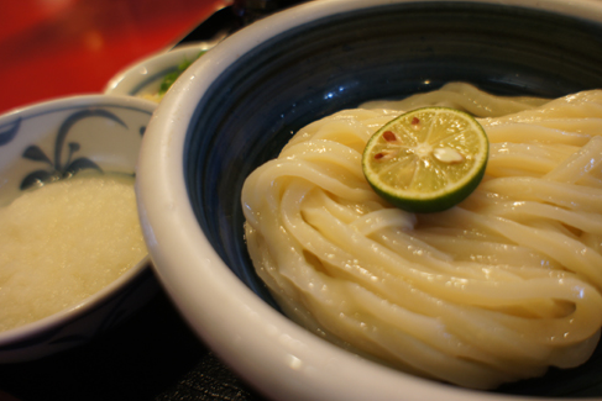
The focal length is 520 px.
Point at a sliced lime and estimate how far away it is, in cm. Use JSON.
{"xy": [427, 159], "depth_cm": 16.3}
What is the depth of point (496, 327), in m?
0.138
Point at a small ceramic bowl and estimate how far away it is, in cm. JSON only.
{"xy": [153, 72], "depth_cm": 32.5}
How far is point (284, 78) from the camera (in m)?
0.207
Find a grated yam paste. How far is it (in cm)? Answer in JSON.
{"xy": [45, 252], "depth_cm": 20.3}
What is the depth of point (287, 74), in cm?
20.8
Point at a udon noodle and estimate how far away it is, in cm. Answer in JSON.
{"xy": [469, 251], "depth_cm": 15.9}
